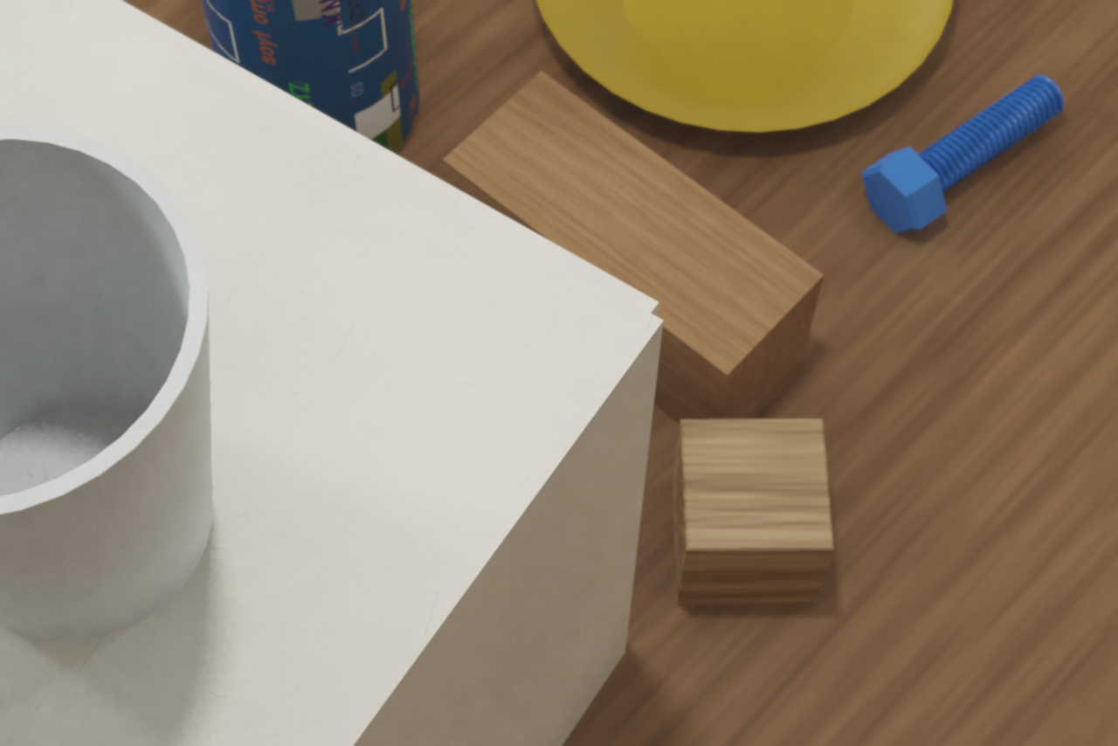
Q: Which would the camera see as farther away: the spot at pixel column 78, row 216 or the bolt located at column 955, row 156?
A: The bolt located at column 955, row 156
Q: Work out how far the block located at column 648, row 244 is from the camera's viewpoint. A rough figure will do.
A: About 59 cm
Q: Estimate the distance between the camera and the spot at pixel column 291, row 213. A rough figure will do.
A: About 42 cm
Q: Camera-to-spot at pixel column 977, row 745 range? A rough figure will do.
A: About 57 cm
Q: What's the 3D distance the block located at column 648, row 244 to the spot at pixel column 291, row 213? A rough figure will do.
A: About 19 cm
